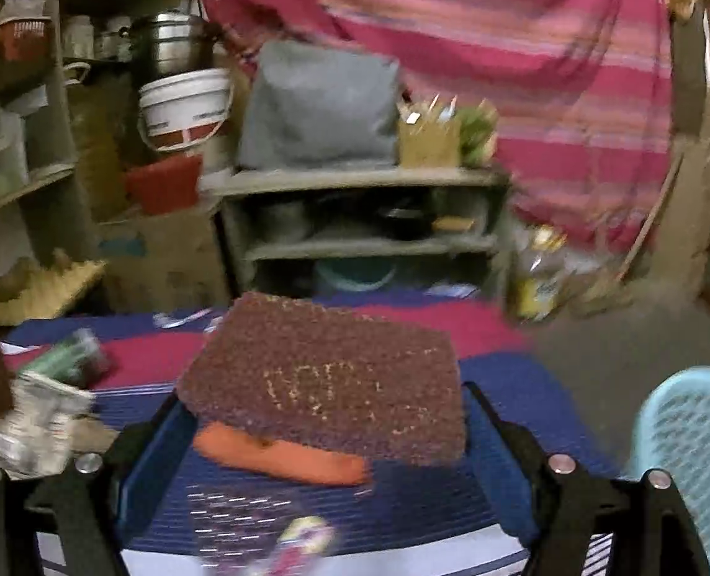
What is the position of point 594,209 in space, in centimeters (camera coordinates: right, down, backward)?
(97.3, -30.6, -130.2)

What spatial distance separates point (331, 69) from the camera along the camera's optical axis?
86.5 cm

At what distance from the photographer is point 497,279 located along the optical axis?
102.7cm

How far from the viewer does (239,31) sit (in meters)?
1.047

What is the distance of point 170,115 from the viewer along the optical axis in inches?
36.93

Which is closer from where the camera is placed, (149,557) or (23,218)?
(149,557)

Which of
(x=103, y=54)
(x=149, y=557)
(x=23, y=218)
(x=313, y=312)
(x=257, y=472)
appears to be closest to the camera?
(x=313, y=312)

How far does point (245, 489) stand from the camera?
243mm

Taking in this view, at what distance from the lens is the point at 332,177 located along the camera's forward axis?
906 millimetres

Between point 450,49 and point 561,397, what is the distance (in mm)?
1167

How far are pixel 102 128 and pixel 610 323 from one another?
182.5 centimetres

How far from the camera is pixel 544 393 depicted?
1.006 ft

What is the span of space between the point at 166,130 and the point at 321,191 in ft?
1.655

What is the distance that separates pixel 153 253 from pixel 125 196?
1.009 feet

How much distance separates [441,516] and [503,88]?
131.9cm

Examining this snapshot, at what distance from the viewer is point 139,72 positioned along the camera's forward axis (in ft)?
2.964

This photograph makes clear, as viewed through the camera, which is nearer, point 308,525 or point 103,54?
point 308,525

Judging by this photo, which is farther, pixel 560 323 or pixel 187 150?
pixel 560 323

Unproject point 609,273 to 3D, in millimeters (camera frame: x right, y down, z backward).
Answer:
(1070, -57, -1345)

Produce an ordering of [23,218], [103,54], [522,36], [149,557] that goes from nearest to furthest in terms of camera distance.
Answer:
[149,557], [23,218], [103,54], [522,36]

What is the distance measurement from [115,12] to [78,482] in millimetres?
1562

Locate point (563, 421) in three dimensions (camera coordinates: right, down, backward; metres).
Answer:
(0.179, 0.113, -0.276)

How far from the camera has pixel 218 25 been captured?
98.5cm
